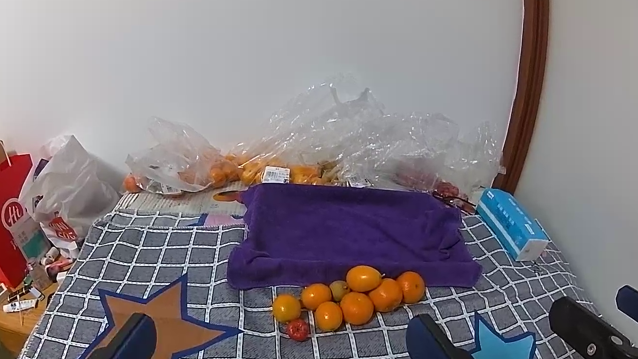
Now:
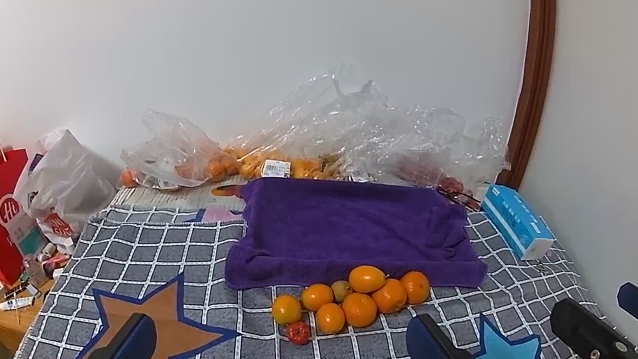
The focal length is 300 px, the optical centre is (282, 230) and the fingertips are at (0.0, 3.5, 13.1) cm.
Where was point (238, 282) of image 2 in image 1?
[239, 282]
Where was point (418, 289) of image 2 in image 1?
[413, 288]
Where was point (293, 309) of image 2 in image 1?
[293, 308]
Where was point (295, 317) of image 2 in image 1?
[294, 315]
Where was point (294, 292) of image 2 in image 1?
[294, 292]
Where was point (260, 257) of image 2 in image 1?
[260, 259]
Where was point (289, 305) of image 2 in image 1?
[288, 303]
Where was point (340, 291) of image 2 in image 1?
[338, 290]
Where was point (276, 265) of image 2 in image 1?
[276, 266]
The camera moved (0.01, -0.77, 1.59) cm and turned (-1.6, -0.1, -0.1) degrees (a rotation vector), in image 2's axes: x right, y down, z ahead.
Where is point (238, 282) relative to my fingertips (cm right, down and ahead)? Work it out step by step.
In image 1: (239, 282)
Lens distortion: small
With the camera's turn undone = (239, 282) rotated by (1.6, 0.1, 0.1) degrees = (240, 273)
Parallax in y = 273 - 282 = -9 px, too small to triangulate
Depth ≈ 35.6 cm
Right of the camera = (x - centre x) * depth / focal length = (238 - 282) * 35.6 / 300 = -5.2 cm
Down from the camera = (y - centre y) * depth / focal length = (282 - 230) * 35.6 / 300 = 6.2 cm
Offset = (right, down, depth) - fingertips = (-5.2, 6.2, 35.6) - (0.0, 3.5, 13.1) = (-5.2, 2.7, 22.5) cm
Between the fingers? no
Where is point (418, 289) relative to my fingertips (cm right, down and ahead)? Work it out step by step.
In image 1: (413, 288)
Lens distortion: too large to triangulate
Depth ≈ 33.6 cm
Right of the camera ≈ 16.6 cm
Down from the camera ≈ 7.1 cm
Offset = (right, down, depth) - fingertips = (16.6, 7.1, 33.6) - (0.0, 3.5, 13.1) = (16.6, 3.6, 20.5) cm
Between the fingers? no
